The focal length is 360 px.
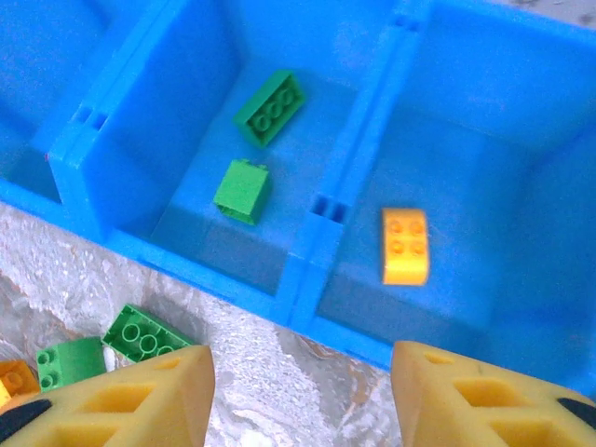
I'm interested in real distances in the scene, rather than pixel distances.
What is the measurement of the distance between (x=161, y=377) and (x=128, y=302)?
251 millimetres

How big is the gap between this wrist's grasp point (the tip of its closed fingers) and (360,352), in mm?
148

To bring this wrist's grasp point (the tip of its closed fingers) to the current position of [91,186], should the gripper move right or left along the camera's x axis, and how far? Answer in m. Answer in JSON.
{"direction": "left", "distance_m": 0.129}

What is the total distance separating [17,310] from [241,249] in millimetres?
191

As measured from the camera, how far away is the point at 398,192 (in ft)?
1.021

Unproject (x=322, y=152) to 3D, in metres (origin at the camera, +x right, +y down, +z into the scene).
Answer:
(0.021, -0.064, 0.325)

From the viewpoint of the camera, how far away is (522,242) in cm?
27.2

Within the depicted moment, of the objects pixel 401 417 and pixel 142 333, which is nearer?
pixel 401 417

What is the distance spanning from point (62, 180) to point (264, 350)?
182 mm

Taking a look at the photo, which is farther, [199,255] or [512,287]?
[199,255]

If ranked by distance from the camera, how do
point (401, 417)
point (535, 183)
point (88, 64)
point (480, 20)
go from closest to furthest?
point (401, 417) → point (480, 20) → point (535, 183) → point (88, 64)

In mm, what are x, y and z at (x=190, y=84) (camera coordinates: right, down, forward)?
(-85, -109, 282)

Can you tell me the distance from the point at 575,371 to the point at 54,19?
1.493 ft

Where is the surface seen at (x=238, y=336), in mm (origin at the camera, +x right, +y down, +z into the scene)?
(-47, 88, 285)

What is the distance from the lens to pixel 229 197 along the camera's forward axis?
28.0cm

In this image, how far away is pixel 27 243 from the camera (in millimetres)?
312

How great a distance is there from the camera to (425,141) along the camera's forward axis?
1.062 ft

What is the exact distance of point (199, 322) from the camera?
0.289 m

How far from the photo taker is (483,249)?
11.61 inches

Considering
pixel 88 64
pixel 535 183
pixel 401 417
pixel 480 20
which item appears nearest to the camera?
pixel 401 417

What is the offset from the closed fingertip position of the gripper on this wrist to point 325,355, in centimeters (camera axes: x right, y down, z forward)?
(1.9, 6.5, 18.5)

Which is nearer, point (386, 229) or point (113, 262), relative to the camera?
point (386, 229)

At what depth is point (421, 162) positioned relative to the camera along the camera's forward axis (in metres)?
0.318

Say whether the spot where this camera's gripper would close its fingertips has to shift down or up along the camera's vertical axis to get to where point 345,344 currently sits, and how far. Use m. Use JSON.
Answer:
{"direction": "down", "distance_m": 0.041}

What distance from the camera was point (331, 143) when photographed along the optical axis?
0.327 meters

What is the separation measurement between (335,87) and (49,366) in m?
0.322

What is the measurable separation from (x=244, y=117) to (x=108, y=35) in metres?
0.200
